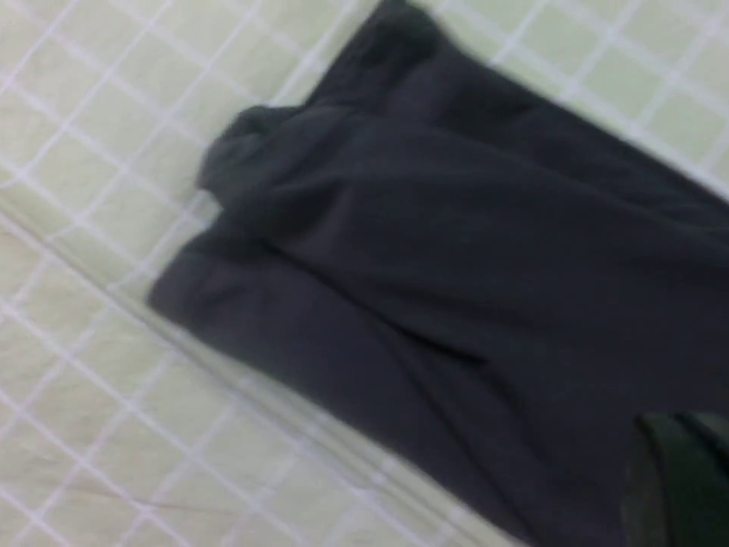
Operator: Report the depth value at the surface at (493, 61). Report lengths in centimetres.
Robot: 43.1
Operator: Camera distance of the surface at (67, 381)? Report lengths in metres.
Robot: 0.420
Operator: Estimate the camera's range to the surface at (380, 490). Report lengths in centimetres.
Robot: 39.6
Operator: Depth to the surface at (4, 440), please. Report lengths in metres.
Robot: 0.417
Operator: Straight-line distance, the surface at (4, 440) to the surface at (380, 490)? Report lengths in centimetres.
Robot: 21.8
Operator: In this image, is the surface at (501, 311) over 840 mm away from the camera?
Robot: no
